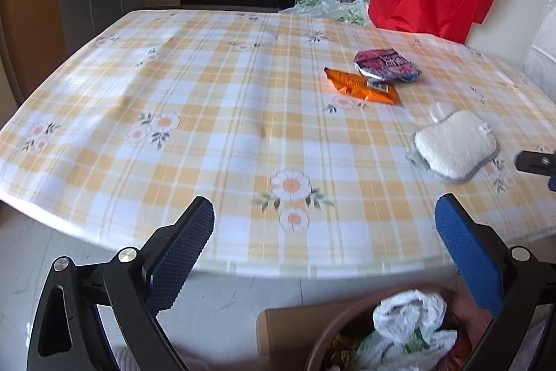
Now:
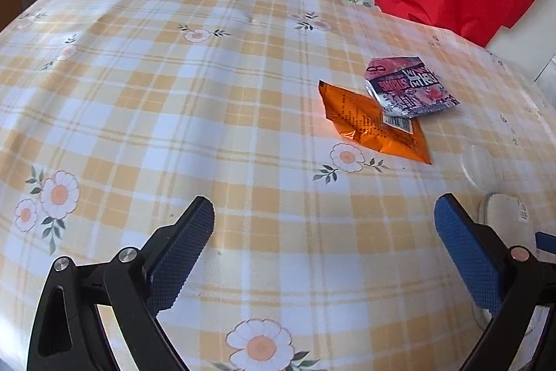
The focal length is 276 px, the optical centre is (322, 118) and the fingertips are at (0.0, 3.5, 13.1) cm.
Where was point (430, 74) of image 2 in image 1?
[401, 58]
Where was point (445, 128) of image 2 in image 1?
[415, 90]
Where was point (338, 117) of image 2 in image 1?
[336, 82]
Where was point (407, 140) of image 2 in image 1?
[383, 94]
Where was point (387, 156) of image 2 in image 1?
[369, 102]
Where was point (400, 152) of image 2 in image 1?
[378, 99]
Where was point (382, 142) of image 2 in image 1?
[365, 93]
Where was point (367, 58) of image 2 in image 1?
[358, 55]
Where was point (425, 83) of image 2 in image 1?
[397, 63]
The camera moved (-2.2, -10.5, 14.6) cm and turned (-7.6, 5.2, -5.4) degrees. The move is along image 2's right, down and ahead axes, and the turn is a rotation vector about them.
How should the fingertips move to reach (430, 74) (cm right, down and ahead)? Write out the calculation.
In image 1: (401, 58)
Lens distortion: small
Corrected for the turn = (401, 58) rotated by (7.6, -5.2, 5.4) degrees = (384, 27)
Disparity in y = 27 - 74 = -47 px
Pixels from centre = 27 - 118 = -91 px
Depth = (focal length · move down - pixels from centre · move ahead) / disparity = (276 · (-10.5) - (-91) · 14.6) / (-47) = (-2898 - (-1328.6)) / (-47) = -1569.4 / (-47) = 33.4 cm
Right of the camera ≈ 13.9 cm
Down from the camera ≈ -5.6 cm
Offset = (right, down, depth) - fingertips = (13.9, -5.6, 33.4) - (0.0, 3.5, 13.1) = (13.9, -9.1, 20.3) cm
Would closing now pinch that exact spot? no
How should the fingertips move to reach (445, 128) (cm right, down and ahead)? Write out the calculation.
In image 1: (415, 90)
Lens distortion: small
Corrected for the turn = (415, 90) rotated by (7.6, -5.2, 5.4) degrees = (393, 61)
Disparity in y = 61 - 128 = -67 px
Pixels from centre = 61 - 118 = -57 px
Depth = (focal length · move down - pixels from centre · move ahead) / disparity = (276 · (-10.5) - (-57) · 14.6) / (-67) = (-2898 - (-832.2)) / (-67) = -2065.8 / (-67) = 30.8 cm
Right of the camera ≈ 14.8 cm
Down from the camera ≈ 1.2 cm
Offset = (right, down, depth) - fingertips = (14.8, 1.2, 30.8) - (0.0, 3.5, 13.1) = (14.8, -2.3, 17.7) cm
Would closing now pinch that exact spot? no
